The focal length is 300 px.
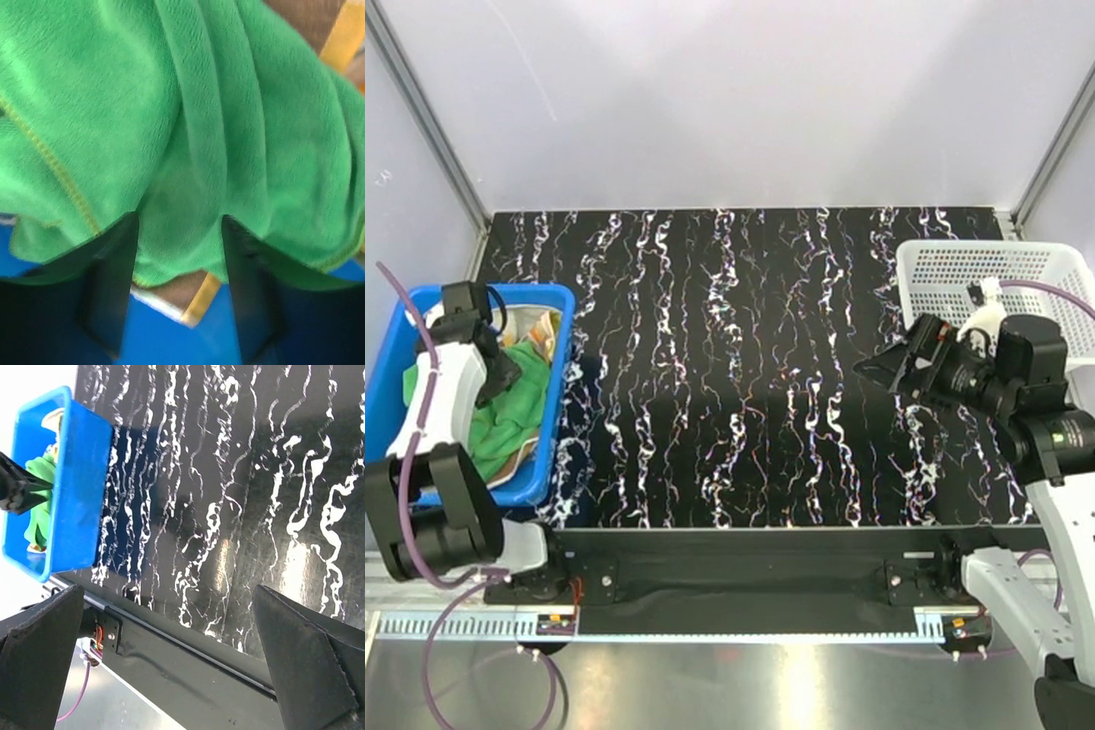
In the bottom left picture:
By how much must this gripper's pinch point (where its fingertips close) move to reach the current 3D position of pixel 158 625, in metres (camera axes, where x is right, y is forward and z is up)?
(-0.036, 0.387, -0.120)

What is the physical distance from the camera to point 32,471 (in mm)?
673

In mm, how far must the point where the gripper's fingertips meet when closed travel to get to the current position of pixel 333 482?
284

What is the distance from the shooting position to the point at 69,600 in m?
0.125

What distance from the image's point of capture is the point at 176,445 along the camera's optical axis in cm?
52.2

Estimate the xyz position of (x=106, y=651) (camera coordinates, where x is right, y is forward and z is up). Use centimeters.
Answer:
(-16.5, 63.1, -22.3)

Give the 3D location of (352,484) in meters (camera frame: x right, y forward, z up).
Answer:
(0.187, 0.334, 0.070)

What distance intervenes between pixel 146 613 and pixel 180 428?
33.9 cm

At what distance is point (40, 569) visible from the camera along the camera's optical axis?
2.110ft

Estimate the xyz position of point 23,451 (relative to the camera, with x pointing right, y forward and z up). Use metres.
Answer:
(-0.418, 0.762, 0.252)

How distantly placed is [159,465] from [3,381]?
510 millimetres

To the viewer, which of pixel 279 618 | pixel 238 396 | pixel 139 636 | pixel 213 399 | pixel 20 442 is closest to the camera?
pixel 279 618

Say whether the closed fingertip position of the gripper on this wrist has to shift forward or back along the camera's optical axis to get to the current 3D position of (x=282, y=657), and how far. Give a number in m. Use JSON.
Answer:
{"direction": "back", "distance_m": 0.037}

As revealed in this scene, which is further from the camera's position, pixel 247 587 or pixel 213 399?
pixel 213 399

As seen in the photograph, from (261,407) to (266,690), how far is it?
14.98 inches

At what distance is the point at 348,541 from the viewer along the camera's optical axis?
33.3 cm

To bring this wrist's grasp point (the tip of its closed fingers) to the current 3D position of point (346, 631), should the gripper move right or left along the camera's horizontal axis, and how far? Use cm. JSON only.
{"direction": "right", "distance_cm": 5.5}

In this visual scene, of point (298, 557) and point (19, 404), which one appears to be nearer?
point (298, 557)

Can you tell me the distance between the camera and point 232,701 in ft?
1.371

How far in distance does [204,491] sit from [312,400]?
0.615 feet

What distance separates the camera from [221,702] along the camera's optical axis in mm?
430

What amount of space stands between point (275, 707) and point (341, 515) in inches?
9.82

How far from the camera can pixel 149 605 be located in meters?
0.551

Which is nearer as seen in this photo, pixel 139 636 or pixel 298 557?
pixel 298 557

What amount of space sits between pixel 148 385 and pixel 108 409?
0.138 meters

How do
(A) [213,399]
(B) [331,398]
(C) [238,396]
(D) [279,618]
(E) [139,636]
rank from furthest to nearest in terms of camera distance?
(E) [139,636] → (A) [213,399] → (C) [238,396] → (B) [331,398] → (D) [279,618]

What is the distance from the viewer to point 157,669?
0.523 meters
